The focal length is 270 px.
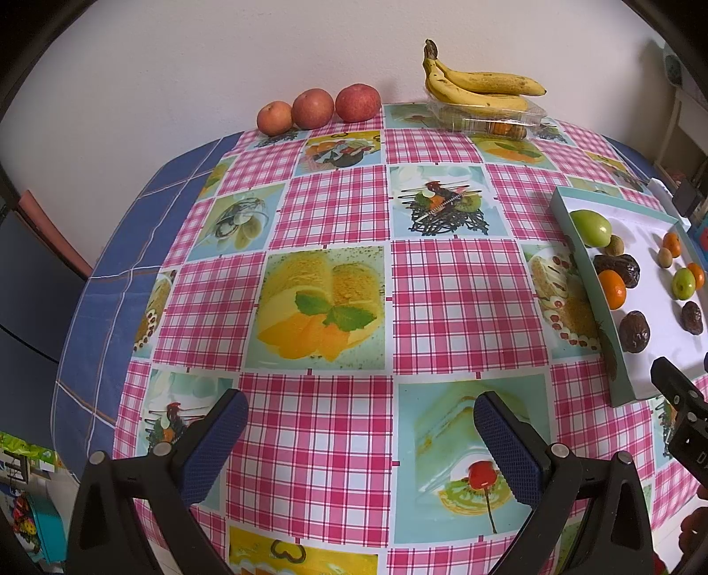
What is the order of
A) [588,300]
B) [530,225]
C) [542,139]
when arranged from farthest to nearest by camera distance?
[542,139] → [530,225] → [588,300]

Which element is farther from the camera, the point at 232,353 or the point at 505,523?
the point at 232,353

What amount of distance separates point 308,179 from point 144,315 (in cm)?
27.0

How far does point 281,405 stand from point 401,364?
0.10 metres

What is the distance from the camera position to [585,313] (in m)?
0.18

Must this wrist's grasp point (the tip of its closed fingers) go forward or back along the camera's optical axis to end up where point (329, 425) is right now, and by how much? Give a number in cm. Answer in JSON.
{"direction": "forward", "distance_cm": 4.8}

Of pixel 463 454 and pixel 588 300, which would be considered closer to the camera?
pixel 463 454

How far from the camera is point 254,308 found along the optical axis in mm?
235

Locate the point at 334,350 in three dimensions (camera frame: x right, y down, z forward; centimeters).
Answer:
(-1.8, 3.0, 20.5)

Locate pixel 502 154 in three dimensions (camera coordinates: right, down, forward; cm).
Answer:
(19.7, -21.4, 28.8)

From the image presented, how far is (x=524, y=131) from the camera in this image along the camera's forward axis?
0.972 feet

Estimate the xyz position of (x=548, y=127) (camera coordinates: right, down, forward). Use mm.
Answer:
(370, -358, 339)

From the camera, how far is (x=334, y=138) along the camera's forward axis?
1.173ft

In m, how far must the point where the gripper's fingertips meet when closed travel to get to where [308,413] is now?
0.08

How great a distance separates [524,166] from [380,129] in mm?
225

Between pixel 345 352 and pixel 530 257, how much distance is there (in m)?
0.19

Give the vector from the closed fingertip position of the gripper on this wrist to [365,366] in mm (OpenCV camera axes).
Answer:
(5, 5, 65)

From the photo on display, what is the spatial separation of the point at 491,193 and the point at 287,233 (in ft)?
0.76

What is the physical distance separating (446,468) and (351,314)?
0.14 m

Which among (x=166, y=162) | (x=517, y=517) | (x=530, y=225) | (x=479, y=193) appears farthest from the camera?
(x=166, y=162)

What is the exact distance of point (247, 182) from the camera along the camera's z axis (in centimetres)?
33.8

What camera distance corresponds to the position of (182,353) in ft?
0.74

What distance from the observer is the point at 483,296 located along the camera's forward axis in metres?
0.21

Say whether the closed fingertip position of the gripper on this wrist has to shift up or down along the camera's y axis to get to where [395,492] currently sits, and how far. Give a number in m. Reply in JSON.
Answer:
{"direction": "down", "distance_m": 0.085}

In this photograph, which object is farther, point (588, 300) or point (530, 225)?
point (530, 225)

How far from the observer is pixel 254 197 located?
0.32 meters

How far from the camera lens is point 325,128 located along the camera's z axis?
401 millimetres
